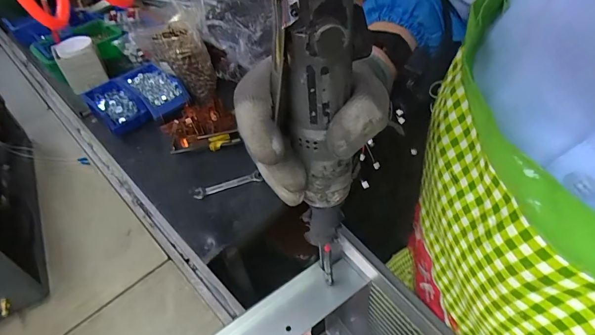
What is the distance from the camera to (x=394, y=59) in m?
0.305

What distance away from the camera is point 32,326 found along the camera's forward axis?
632mm

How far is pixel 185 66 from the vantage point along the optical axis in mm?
956

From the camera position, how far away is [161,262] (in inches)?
27.86

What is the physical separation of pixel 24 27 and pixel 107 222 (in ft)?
2.924

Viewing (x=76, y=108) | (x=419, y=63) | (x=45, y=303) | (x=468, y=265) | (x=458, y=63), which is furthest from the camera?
(x=76, y=108)

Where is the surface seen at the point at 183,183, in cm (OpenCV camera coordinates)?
(-25.1, 3.5, 81.0)

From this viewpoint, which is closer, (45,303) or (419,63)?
(419,63)

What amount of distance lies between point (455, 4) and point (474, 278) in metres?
0.242

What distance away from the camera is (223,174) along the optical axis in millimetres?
818

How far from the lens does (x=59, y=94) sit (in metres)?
1.095

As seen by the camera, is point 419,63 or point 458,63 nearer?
point 458,63

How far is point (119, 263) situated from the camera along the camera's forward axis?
728mm

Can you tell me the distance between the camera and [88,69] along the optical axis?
1.040 m

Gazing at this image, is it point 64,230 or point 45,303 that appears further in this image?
point 64,230

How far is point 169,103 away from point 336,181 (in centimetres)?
81.8

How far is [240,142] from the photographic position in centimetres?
87.2

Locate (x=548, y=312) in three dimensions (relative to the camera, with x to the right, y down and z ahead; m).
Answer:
(0.110, 0.063, 0.162)

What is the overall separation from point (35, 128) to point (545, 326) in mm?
1217

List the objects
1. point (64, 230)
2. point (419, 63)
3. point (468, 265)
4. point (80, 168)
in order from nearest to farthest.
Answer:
point (468, 265) < point (419, 63) < point (64, 230) < point (80, 168)

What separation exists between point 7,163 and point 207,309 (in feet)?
2.089

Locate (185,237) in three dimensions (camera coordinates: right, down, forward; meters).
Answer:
(-0.220, 0.138, 0.727)

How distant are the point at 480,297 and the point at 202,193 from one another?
0.668 meters
